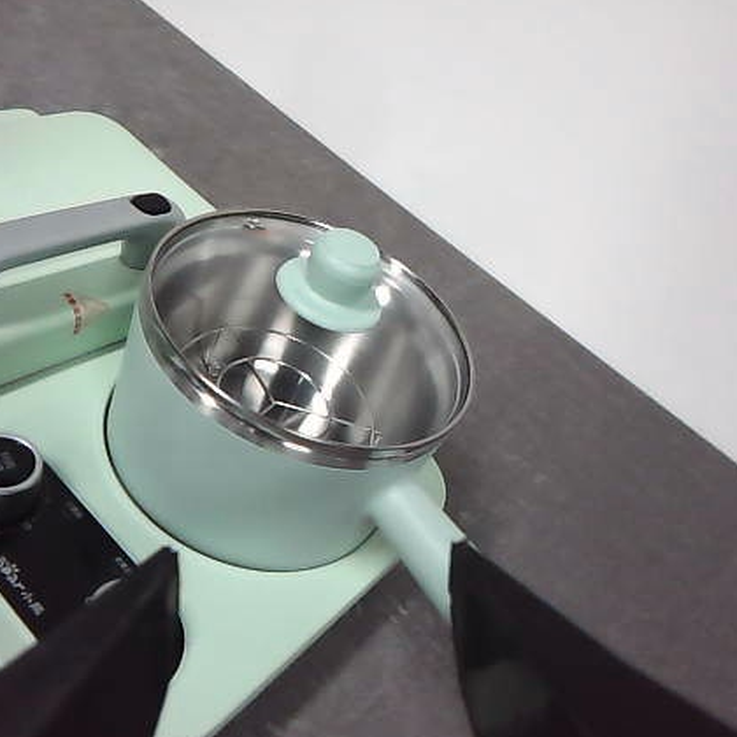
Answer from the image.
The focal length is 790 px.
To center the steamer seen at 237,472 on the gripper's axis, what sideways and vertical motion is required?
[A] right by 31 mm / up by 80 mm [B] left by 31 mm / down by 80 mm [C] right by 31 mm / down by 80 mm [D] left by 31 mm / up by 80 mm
B
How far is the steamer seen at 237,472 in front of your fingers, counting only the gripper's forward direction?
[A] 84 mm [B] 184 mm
B
